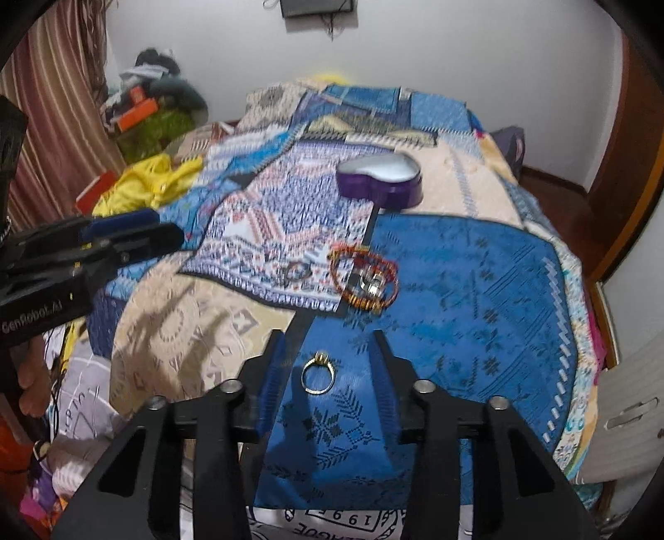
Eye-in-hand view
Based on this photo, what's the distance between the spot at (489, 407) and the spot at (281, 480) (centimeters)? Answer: 12.3 centimeters
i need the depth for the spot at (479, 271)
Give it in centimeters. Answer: 18.0 centimeters
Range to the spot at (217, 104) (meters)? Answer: 1.429 meters
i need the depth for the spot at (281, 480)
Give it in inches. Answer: 4.5 inches
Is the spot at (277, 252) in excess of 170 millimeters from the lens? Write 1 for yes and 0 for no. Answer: 1
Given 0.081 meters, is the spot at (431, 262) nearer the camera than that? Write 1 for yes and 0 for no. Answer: 0
